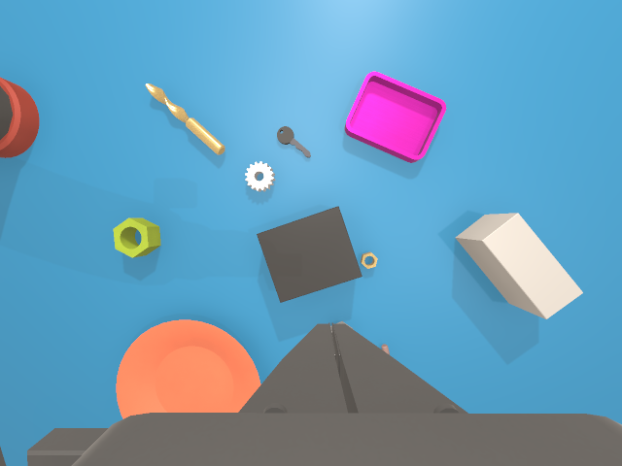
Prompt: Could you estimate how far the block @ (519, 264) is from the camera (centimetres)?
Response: Close to 21.3 centimetres.

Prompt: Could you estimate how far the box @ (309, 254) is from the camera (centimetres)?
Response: Close to 22.8 centimetres.

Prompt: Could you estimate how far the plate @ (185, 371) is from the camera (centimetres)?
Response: Close to 27.6 centimetres.

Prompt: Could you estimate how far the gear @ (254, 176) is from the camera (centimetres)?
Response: Close to 25.5 centimetres.

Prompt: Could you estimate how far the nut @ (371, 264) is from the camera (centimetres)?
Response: Close to 25.8 centimetres.

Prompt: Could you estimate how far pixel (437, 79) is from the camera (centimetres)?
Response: Close to 25.1 centimetres.

